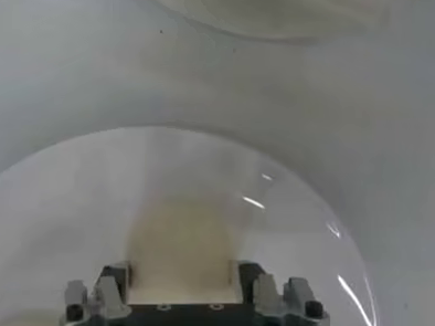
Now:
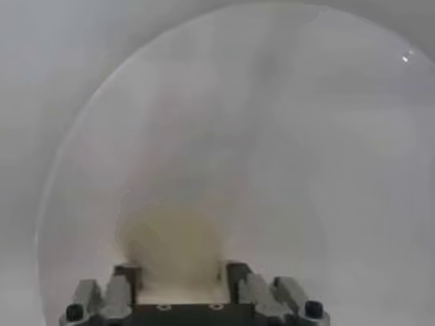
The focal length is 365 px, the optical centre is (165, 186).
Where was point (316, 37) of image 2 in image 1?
[214, 149]
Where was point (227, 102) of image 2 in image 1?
[115, 206]
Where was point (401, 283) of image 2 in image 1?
out of view
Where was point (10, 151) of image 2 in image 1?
out of view
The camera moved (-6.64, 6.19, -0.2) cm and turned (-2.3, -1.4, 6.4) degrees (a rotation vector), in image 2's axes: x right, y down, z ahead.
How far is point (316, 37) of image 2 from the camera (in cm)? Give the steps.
In image 1: (214, 149)
Lens distortion: small
Without the rotation = (214, 149) rotated by (2.3, 1.4, -6.4) degrees = (218, 128)
Shift in x = 218 - 316 = -98 px
Pixels from centre = 218 - 165 = 53 px
Depth = (focal length * move right - pixels from centre * move ahead) / shift = (365 * (-6.64) - 53 * (-0.2)) / (-98) = (-2423.6 - (-10.6)) / (-98) = -2413 / (-98) = 24.6 cm
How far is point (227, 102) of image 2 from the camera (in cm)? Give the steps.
In image 1: (115, 206)
Lens distortion: small
Without the rotation = (115, 206) rotated by (2.3, 1.4, -6.4) degrees = (126, 196)
Shift in x = 126 - 227 = -101 px
Pixels from centre = 126 - 165 = -39 px
Depth = (focal length * move right - pixels from centre * move ahead) / shift = (365 * (-6.64) - (-39) * (-0.2)) / (-101) = (-2423.6 - 7.8) / (-101) = -2431.4 / (-101) = 24.1 cm
